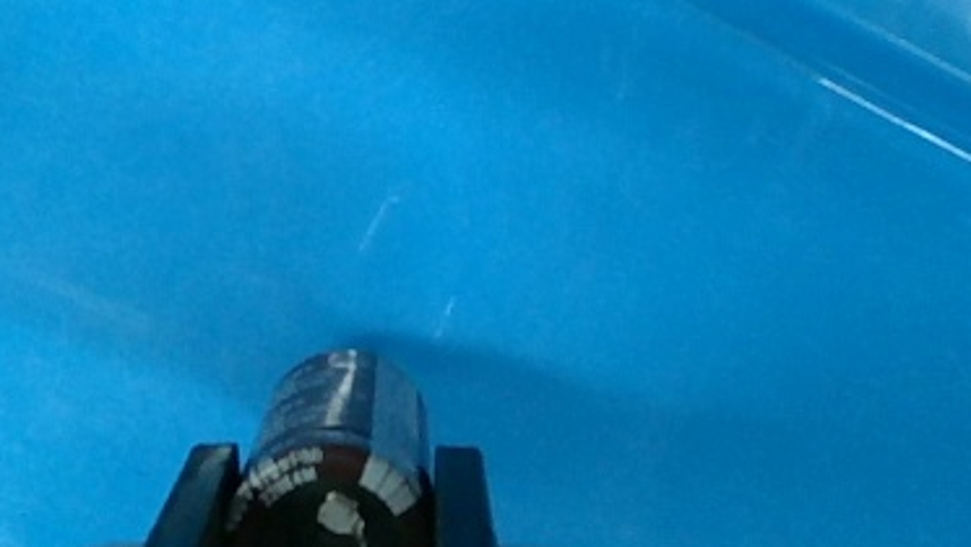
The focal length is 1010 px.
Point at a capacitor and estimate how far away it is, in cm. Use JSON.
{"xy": [331, 506], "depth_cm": 14.4}
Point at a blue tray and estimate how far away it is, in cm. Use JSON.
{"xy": [108, 3], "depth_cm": 18.2}
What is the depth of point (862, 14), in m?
0.14
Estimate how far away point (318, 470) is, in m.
0.14
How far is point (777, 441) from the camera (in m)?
0.19
